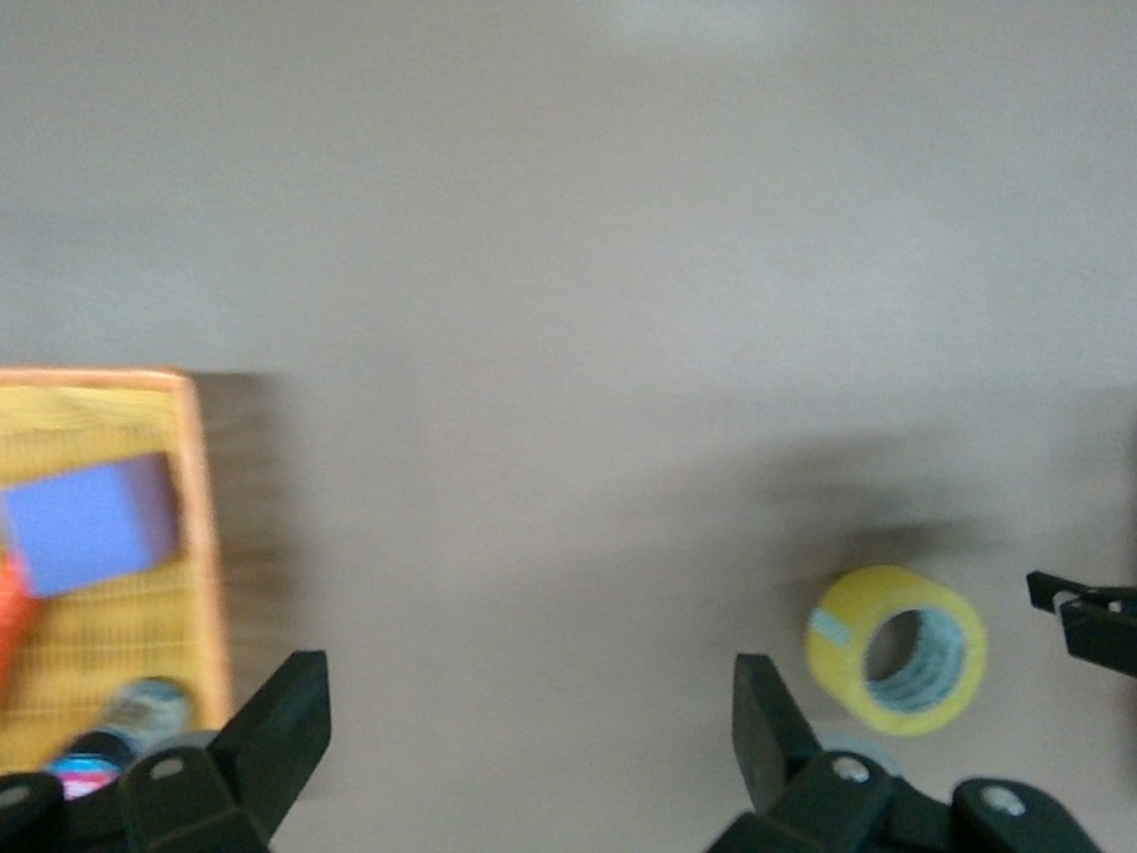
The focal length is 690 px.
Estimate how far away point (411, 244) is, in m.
0.447
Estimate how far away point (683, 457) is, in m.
0.487
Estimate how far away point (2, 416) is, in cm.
39.1
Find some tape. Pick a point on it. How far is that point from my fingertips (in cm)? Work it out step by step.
Where the fingertips would meet: pixel (531, 694), depth: about 16.4 cm
Tape: pixel (933, 685), depth: about 48.3 cm
Ahead = object depth - fingertip depth = 48.3 - 16.4 = 31.9 cm
Right of the fingertips: about 26.5 cm
Down from the fingertips: about 11.5 cm
Total distance = sqrt(ahead^2 + right^2 + down^2) = sqrt(31.9^2 + 26.5^2 + 11.5^2) = 43.0 cm
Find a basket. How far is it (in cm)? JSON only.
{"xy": [103, 635], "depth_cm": 42.8}
